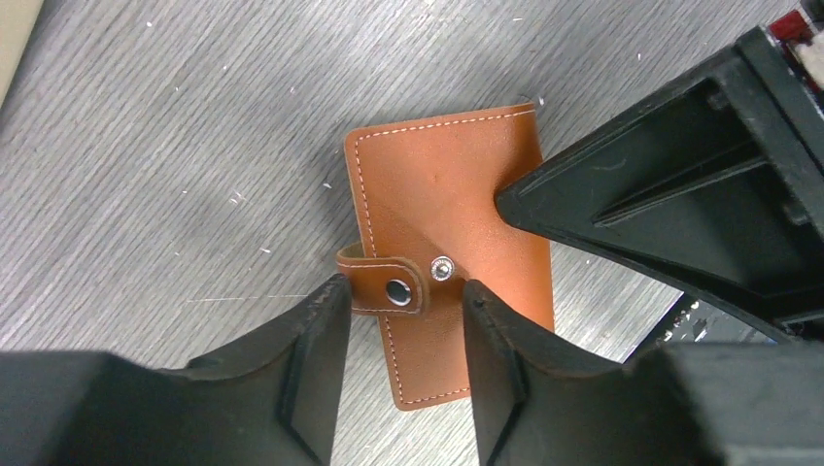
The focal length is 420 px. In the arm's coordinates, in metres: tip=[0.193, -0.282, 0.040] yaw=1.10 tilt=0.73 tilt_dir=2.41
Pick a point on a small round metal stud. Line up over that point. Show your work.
Small round metal stud: pixel (441, 264)
Where the gripper would land: (404, 285)
Offset right in the picture ≈ 0.013 m
Offset up in the picture ≈ 0.008 m
Picture right, in the arm's axes = (cos(yaw), sin(yaw)) = (cos(1.10), sin(1.10)) = (0.454, 0.891)
Picture up, in the arm's axes = (-sin(yaw), cos(yaw)) = (-0.891, 0.454)
Move = offset right · picture right + offset up · picture up = 0.013 · (0.454, 0.891) + 0.008 · (-0.891, 0.454) = (-0.001, 0.015) m
Target = tip + move = (0.193, -0.282) + (-0.001, 0.015) = (0.192, -0.267) m
Distance to move = √((-0.001)² + 0.015²) = 0.015 m
Lined up before the move (within 0.02 m)? 0.015 < 0.02, so yes
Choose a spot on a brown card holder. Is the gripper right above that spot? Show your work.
Brown card holder: pixel (430, 165)
Where the gripper would land: (404, 285)
Offset right in the picture ≈ 0.008 m
Offset up in the picture ≈ 0.042 m
Picture right, in the arm's axes = (cos(yaw), sin(yaw)) = (cos(1.10), sin(1.10)) = (0.454, 0.891)
Picture up, in the arm's axes = (-sin(yaw), cos(yaw)) = (-0.891, 0.454)
Move = offset right · picture right + offset up · picture up = 0.008 · (0.454, 0.891) + 0.042 · (-0.891, 0.454) = (-0.034, 0.026) m
Target = tip + move = (0.193, -0.282) + (-0.034, 0.026) = (0.159, -0.256) m
Distance to move = √((-0.034)² + 0.026²) = 0.043 m
Lined up (within 0.02 m)? 0.043 ≥ 0.02, so no
